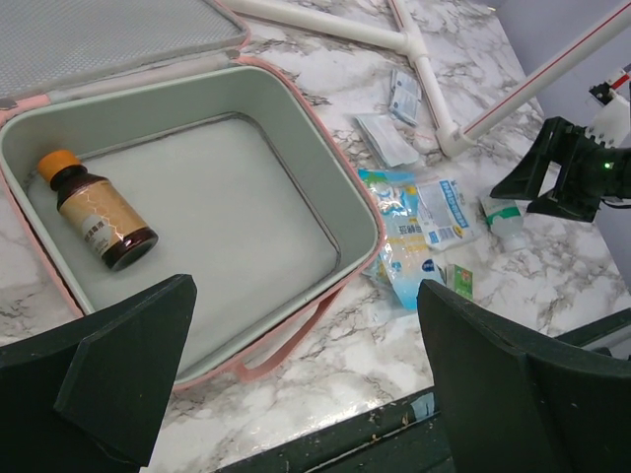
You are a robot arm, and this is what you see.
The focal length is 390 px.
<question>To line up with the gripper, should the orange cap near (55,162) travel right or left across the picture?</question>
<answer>right</answer>
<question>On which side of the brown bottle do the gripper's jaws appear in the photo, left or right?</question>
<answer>right</answer>
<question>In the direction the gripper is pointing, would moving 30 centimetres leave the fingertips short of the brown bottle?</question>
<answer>no</answer>
